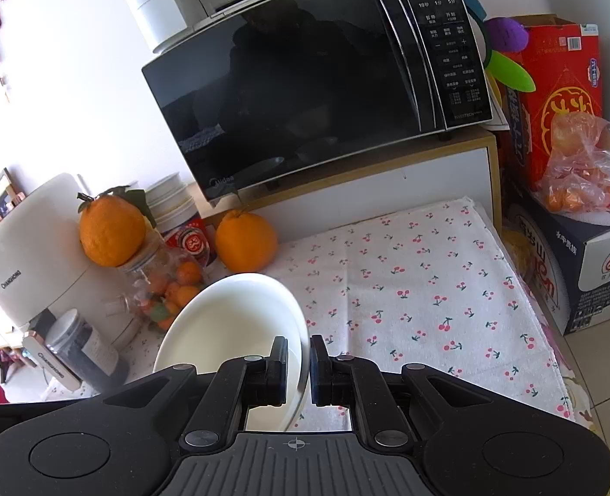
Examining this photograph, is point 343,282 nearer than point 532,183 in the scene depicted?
Yes

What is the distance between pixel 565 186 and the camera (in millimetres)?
422

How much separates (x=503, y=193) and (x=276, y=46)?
2.152 ft

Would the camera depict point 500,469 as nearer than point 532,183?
Yes

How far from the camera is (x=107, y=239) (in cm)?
36.2

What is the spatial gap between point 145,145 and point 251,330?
61.2 centimetres

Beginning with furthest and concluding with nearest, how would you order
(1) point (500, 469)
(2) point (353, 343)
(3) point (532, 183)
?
(3) point (532, 183)
(2) point (353, 343)
(1) point (500, 469)

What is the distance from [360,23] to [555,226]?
47.3cm

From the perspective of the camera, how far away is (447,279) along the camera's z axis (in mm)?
347

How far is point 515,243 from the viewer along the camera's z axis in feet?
1.99

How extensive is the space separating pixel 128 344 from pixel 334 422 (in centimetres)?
38.0

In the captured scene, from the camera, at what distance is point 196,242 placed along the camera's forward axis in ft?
1.69

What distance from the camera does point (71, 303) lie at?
38.1 centimetres

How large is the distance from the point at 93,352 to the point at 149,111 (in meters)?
0.49

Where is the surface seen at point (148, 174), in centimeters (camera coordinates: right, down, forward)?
(-35.0, -16.9, 65.7)

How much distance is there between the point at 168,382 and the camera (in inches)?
3.02

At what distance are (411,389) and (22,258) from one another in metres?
0.50

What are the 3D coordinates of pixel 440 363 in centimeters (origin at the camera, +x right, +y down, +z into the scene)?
(12.4, 10.4, 26.5)

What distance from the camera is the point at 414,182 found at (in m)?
0.49

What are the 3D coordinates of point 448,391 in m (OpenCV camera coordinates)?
(0.038, 0.037, 0.074)

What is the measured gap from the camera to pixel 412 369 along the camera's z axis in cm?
8.6

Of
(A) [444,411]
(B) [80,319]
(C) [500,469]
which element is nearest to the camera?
(C) [500,469]

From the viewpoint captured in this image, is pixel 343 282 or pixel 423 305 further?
pixel 343 282
